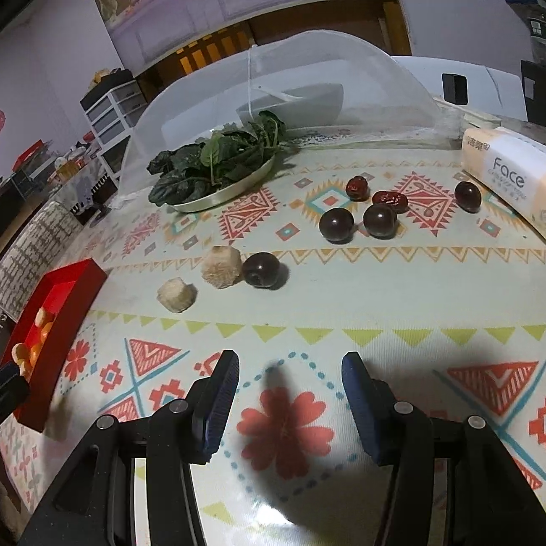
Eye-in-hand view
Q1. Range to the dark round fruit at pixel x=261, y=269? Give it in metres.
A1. Approx. 0.177 m

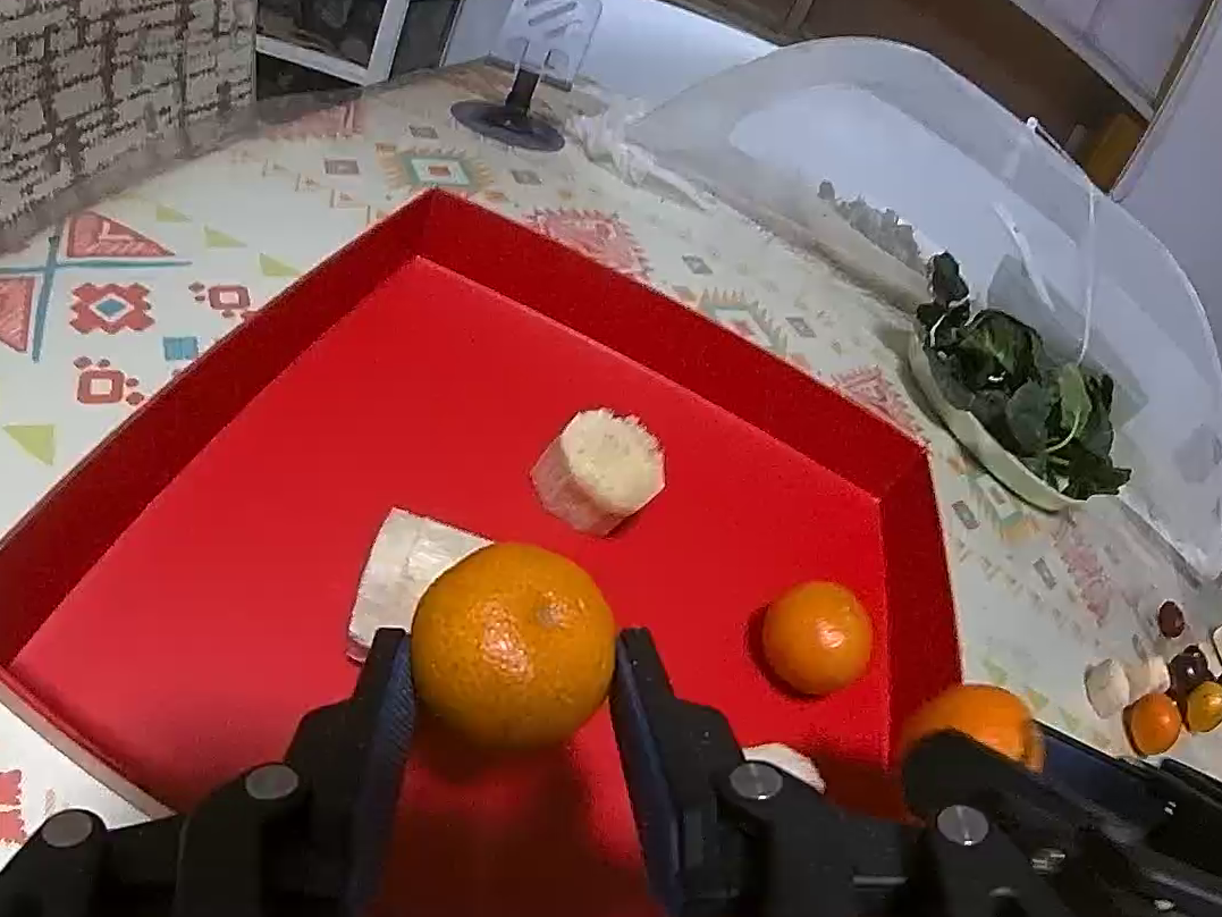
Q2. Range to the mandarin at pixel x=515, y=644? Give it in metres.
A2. Approx. 0.102 m

